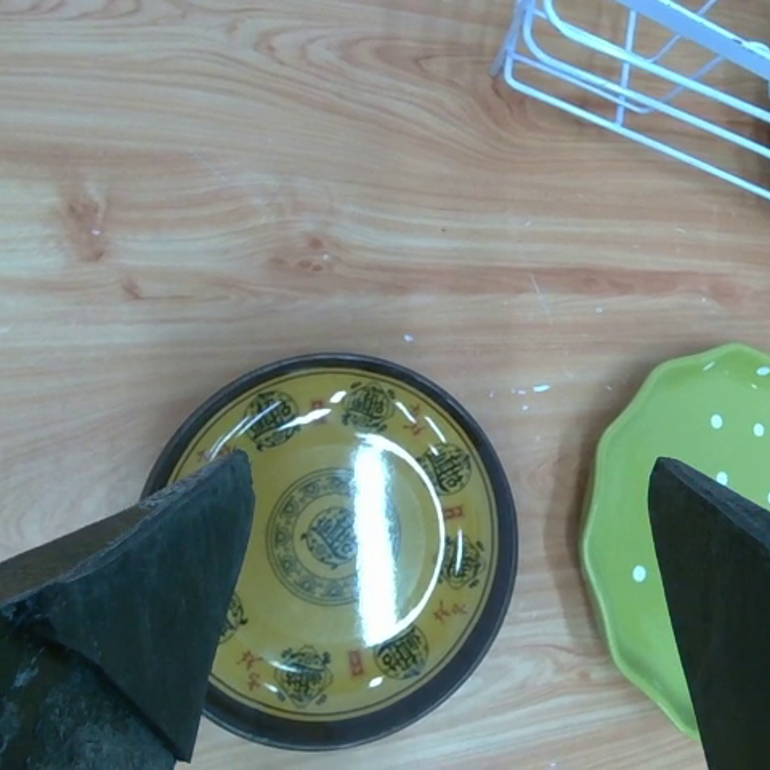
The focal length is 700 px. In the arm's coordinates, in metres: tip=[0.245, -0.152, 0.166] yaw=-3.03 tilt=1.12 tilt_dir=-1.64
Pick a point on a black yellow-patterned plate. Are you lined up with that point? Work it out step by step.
Black yellow-patterned plate: pixel (336, 546)
Where the gripper would land, going straight down: (326, 498)
Gap right in the picture ~ 0.004 m
Gap up in the picture ~ -0.019 m
Picture right, in the arm's axes = (cos(yaw), sin(yaw)) = (cos(-3.03), sin(-3.03)) = (-0.994, -0.111)
Picture up, in the arm's axes = (-sin(yaw), cos(yaw)) = (0.111, -0.994)
Move = gap right * picture right + gap up * picture up = 0.004 * (-0.994, -0.111) + (-0.019) * (0.111, -0.994) = (-0.006, 0.018) m
Target = tip + move = (0.245, -0.152) + (-0.006, 0.018) = (0.239, -0.134) m
Length of the move = sqrt((-0.006)**2 + 0.018**2) = 0.019 m
Lined up (within 0.02 m)? 0.019 < 0.02, so yes
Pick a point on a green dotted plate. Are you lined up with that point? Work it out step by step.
Green dotted plate: pixel (743, 466)
Where the gripper would land, going straight down: (326, 498)
Gap right in the picture ~ 0.218 m
Gap up in the picture ~ 0.023 m
Picture right, in the arm's axes = (cos(yaw), sin(yaw)) = (cos(-3.03), sin(-3.03)) = (-0.994, -0.111)
Picture up, in the arm's axes = (-sin(yaw), cos(yaw)) = (0.111, -0.994)
Move = gap right * picture right + gap up * picture up = 0.218 * (-0.994, -0.111) + 0.023 * (0.111, -0.994) = (-0.214, -0.047) m
Target = tip + move = (0.245, -0.152) + (-0.214, -0.047) = (0.031, -0.199) m
Length of the move = sqrt((-0.214)**2 + (-0.047)**2) = 0.219 m
Lined up (within 0.02 m)? 0.219 >= 0.02, so no
